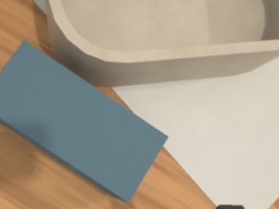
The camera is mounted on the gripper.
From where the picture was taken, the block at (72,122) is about 14.4 cm away.
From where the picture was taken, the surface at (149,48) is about 19.8 cm away.
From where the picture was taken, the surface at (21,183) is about 16.3 cm away.
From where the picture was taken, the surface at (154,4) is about 20.5 cm away.
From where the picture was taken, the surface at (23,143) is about 16.8 cm away.
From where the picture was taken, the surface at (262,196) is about 20.0 cm away.
